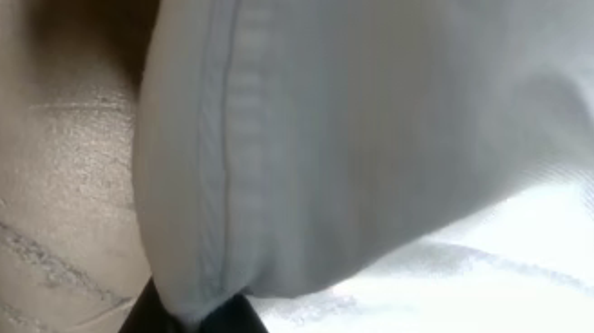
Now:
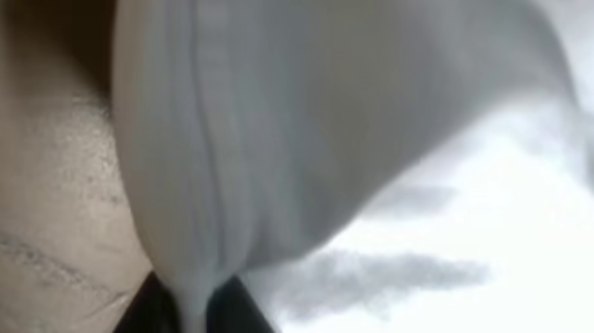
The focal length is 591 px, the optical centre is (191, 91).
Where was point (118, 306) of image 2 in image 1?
[121, 312]
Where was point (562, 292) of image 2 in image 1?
[556, 327]
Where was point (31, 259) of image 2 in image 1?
[41, 259]
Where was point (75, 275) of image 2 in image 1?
[82, 278]
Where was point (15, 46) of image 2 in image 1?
[50, 47]
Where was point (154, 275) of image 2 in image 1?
on the gripper
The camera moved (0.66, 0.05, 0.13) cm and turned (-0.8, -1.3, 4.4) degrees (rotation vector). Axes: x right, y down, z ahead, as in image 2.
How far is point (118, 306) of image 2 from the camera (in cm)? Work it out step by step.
In image 1: (121, 312)
Lens distortion: small
Without the rotation = (121, 312) rotated by (0.8, 1.3, -4.4) degrees = (152, 306)
Disparity in x = 152 − 118 = 34 px
Pixels from centre = 152 − 191 = -39 px
Depth = (focal length × move right − pixels from centre × move ahead) / disparity = (591 × 0.66 − (-39) × 0.13) / 34 = (390.06 − (-5.07)) / 34 = 395.13 / 34 = 11.6 cm
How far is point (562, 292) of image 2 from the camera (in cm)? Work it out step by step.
In image 1: (556, 327)
Lens distortion: small
Without the rotation = (556, 327) rotated by (0.8, 1.3, -4.4) degrees = (590, 291)
Disparity in x = 590 − 562 = 28 px
Pixels from centre = 590 − 191 = 399 px
Depth = (focal length × move right − pixels from centre × move ahead) / disparity = (591 × 0.66 − 399 × 0.13) / 28 = (390.06 − 51.87) / 28 = 338.19 / 28 = 12.1 cm
